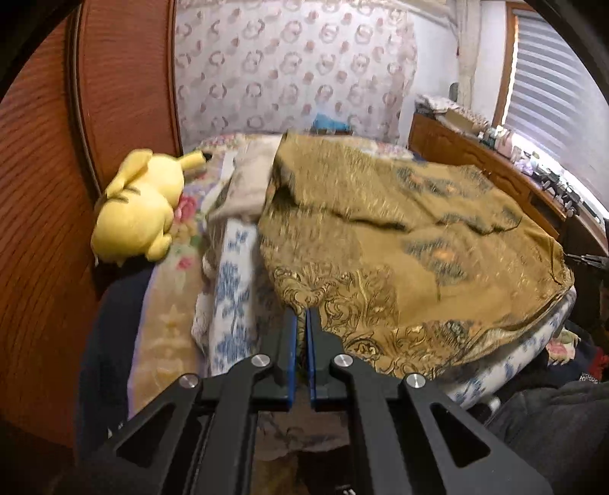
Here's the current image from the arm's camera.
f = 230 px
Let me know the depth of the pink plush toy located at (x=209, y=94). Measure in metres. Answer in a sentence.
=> This image doesn't seem to have a pink plush toy in it.
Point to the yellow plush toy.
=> (x=140, y=213)
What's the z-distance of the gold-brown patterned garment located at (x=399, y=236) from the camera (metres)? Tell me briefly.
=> Maybe 0.3 m.
